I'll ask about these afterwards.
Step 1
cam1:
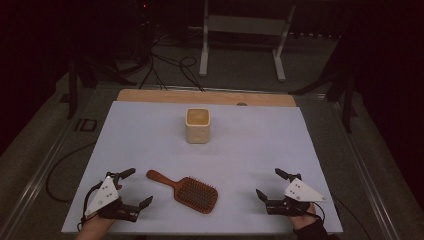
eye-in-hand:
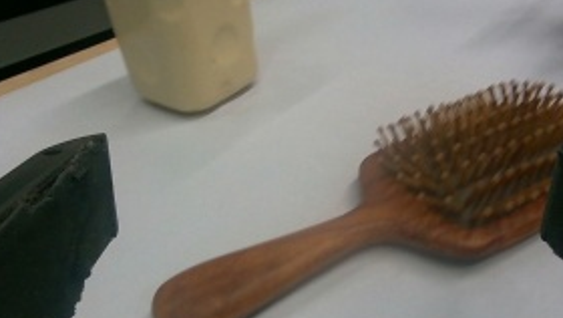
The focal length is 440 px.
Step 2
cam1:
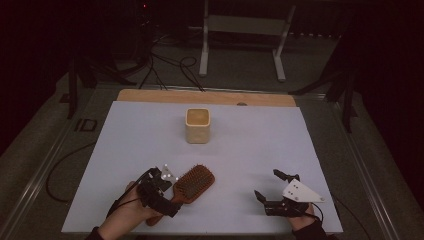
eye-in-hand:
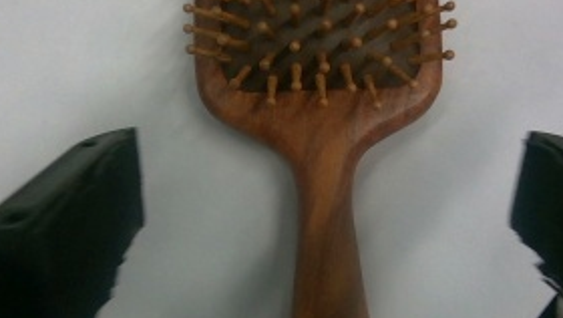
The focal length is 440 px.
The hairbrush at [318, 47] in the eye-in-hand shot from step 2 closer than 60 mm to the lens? no
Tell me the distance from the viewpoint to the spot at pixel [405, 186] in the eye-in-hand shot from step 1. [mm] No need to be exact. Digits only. 211
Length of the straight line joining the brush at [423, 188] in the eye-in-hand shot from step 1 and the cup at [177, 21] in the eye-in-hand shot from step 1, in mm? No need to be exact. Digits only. 186
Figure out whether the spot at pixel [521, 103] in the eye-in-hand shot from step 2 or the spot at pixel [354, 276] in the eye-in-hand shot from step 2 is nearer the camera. spot at pixel [354, 276] in the eye-in-hand shot from step 2
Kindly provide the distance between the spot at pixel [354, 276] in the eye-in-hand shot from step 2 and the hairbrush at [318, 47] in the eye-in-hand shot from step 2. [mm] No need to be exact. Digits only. 70
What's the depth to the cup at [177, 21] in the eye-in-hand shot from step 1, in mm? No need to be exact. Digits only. 281
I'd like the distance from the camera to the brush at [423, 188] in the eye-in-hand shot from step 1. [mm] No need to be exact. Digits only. 204
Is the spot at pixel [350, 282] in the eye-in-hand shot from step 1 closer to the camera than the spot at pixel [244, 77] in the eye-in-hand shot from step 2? no
